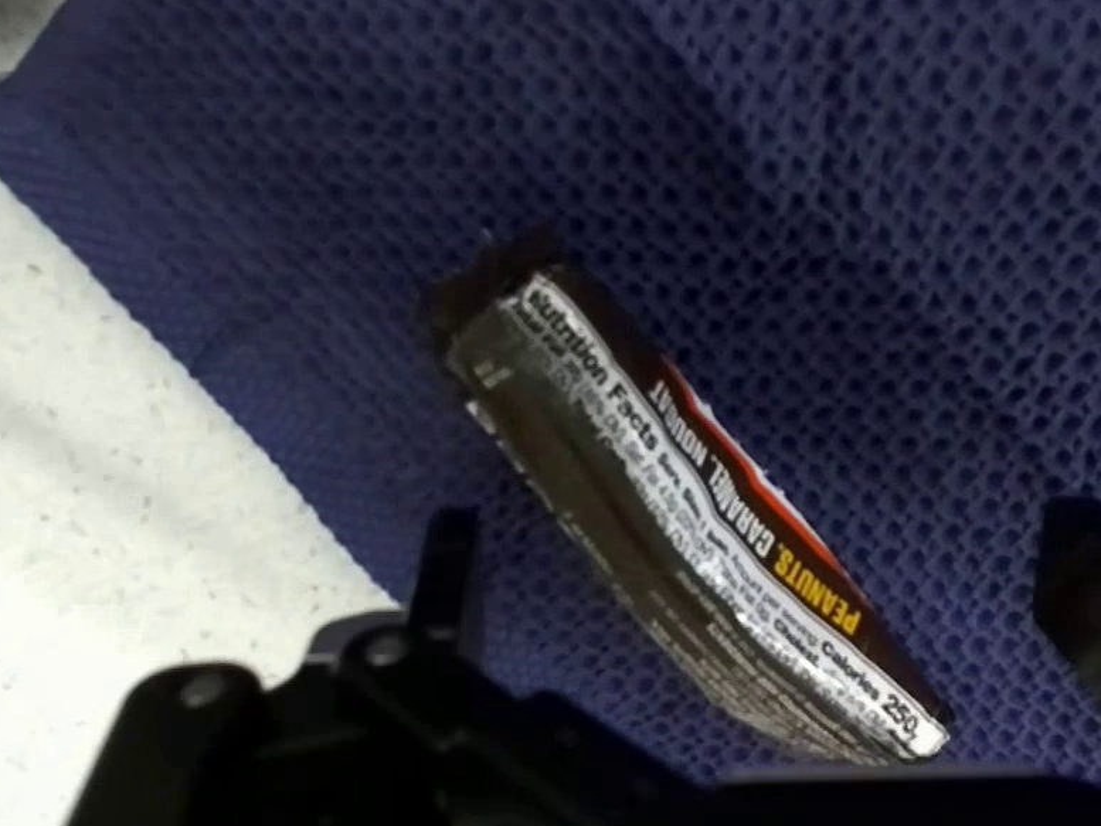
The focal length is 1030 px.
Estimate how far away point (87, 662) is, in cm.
25.6
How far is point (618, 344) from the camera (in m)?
0.168
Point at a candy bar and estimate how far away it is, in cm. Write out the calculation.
Pixel: (692, 537)
Endpoints: (609, 586), (754, 463)
Apparent size = √((754 - 609)² + (586 - 463)²) = 190 px
True size ≈ 3.4 cm
Depth = focal length × true size / apparent size = 1030 × 3.4 / 190 = 18.4 cm
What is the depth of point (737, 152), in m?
0.166
